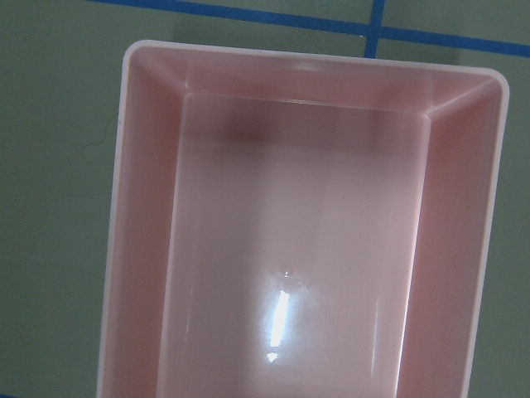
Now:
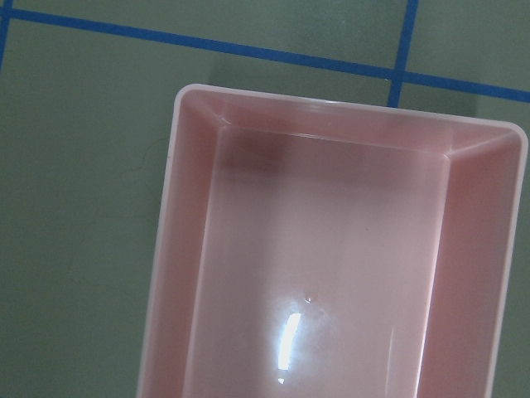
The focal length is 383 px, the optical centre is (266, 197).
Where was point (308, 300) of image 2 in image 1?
[285, 274]
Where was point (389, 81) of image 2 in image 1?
[364, 38]
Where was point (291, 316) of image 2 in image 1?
[267, 291]
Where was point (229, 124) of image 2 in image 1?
[195, 91]
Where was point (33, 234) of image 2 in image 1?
out of view
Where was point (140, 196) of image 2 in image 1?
[104, 171]
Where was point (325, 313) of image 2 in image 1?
[304, 287]
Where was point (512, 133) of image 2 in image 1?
[493, 81]
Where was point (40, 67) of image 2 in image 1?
out of view
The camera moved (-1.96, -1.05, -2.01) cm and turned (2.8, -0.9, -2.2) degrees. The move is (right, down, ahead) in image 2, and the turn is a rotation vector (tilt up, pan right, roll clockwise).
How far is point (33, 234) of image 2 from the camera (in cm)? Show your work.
In image 1: out of view, so can't triangulate
Depth ≈ 39.2 cm
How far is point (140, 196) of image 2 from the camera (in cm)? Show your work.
In image 1: (104, 171)
Lens distortion: small
Without the rotation = (104, 171) rotated by (-2.8, 0.9, 2.2) degrees = (112, 184)
Parallax in x = 112 - 140 = -28 px
Pixels from centre = 112 - 266 = -154 px
Depth = (focal length · move right - pixels from centre · move ahead) / parallax = (383 · (-1.96) - (-154) · (-2.01)) / (-28) = (-750.68 - 309.54) / (-28) = -1060.22 / (-28) = 37.9 cm
